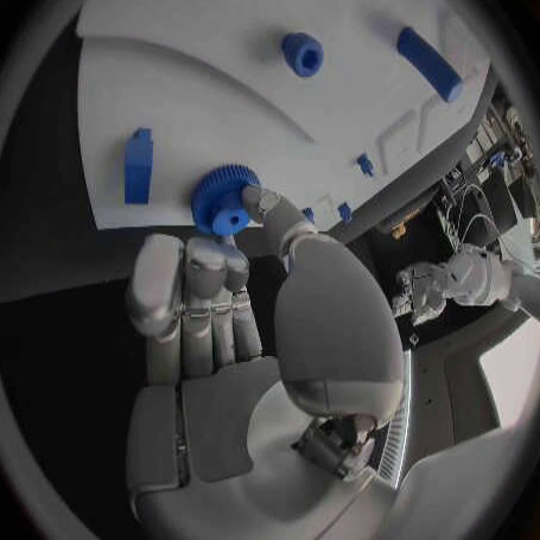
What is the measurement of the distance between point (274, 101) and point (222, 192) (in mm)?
64

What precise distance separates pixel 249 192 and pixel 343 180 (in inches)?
5.70

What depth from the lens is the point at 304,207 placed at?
0.208 metres

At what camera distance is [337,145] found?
122mm

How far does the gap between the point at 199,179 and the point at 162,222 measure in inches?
2.02

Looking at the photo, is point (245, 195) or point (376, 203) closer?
point (245, 195)

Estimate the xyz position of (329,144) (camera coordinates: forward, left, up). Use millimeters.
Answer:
(112, -50, 83)

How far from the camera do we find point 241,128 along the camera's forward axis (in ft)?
0.269

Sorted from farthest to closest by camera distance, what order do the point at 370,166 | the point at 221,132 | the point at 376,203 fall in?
the point at 376,203 → the point at 370,166 → the point at 221,132

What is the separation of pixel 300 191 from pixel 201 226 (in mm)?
112

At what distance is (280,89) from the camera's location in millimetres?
59

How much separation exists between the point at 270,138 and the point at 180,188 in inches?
2.77

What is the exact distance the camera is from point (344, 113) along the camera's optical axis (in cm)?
8.8

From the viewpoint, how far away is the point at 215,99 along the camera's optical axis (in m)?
0.060

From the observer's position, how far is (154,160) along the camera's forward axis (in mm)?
72

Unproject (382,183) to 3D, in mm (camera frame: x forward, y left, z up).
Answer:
(232, -205, 124)

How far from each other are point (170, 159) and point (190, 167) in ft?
0.050

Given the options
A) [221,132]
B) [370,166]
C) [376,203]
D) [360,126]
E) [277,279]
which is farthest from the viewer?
[277,279]

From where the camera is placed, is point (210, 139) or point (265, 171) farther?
point (265, 171)

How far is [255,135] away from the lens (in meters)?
0.091

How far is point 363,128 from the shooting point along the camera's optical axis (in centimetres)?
10.9

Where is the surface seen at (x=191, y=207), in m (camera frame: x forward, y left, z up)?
(0.113, 0.062, 0.040)

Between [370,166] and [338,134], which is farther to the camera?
[370,166]
